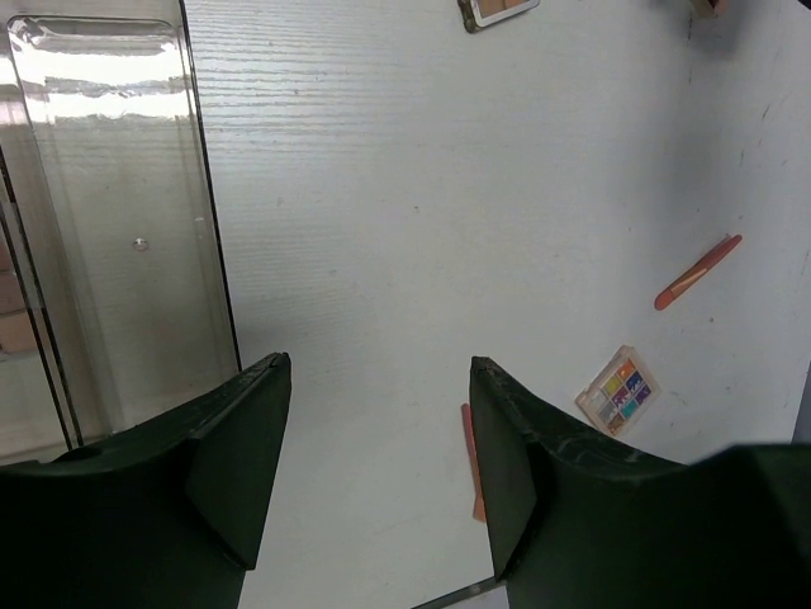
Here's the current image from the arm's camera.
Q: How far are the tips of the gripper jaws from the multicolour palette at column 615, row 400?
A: around 37.7 centimeters
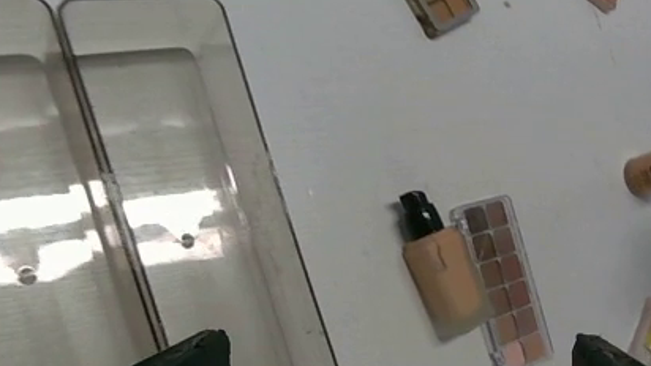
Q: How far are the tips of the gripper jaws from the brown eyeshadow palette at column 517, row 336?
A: around 32.8 centimeters
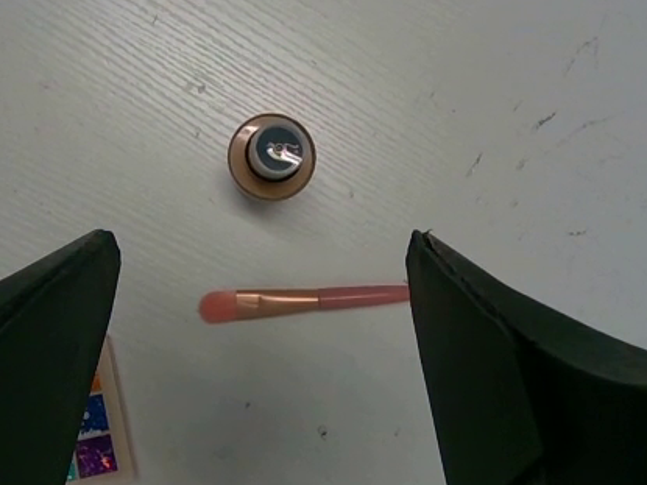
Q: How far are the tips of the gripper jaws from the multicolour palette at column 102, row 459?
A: around 19.7 centimeters
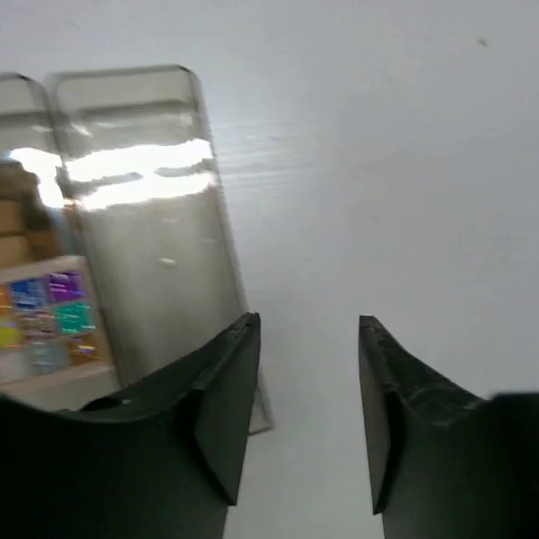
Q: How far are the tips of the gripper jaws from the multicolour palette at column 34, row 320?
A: around 18.8 centimeters
